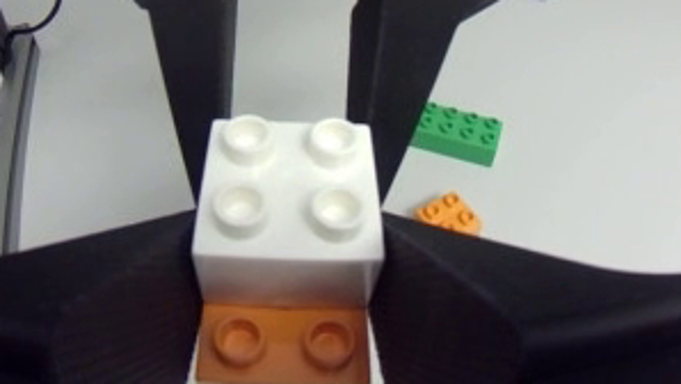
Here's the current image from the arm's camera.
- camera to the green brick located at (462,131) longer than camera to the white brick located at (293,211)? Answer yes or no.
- Yes.
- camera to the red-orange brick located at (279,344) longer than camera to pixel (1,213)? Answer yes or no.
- No.
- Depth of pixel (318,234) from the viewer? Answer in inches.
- About 3.4 in.
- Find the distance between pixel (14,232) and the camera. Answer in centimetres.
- About 32.0 cm.
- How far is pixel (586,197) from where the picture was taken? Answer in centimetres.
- About 35.4 cm.
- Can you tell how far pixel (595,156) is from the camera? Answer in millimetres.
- About 377 mm.
